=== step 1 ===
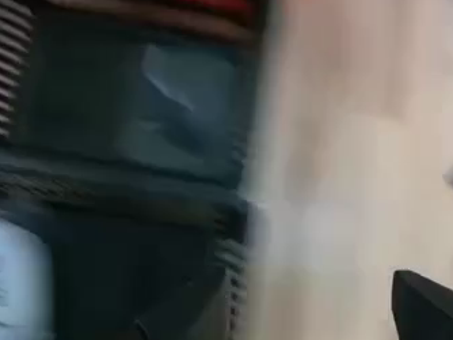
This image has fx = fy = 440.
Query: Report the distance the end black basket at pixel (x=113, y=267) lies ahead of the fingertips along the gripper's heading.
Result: About 4.9 inches.
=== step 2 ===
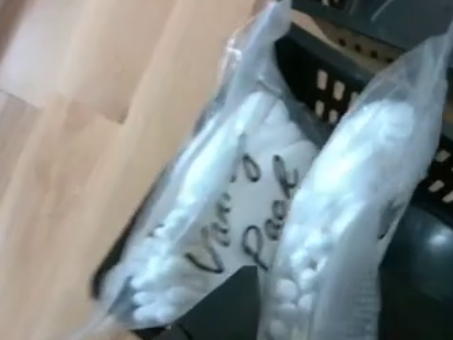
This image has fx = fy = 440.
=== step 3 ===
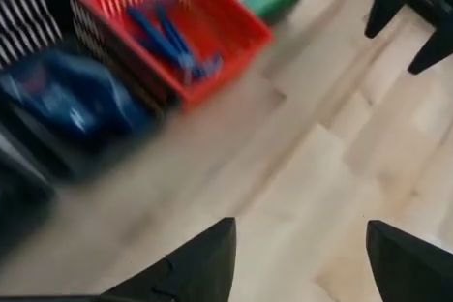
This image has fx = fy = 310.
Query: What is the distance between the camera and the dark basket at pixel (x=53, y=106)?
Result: About 9.9 inches.
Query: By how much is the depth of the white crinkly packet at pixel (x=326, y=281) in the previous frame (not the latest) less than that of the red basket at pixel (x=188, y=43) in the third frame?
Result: 9.3 inches.
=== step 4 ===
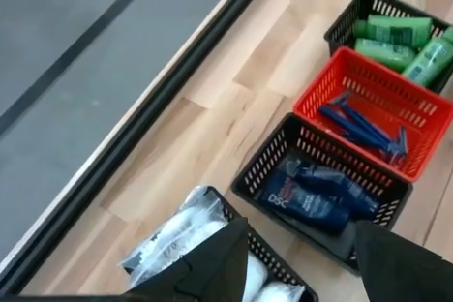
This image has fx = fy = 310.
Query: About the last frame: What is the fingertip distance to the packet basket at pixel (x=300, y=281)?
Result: About 7.7 inches.
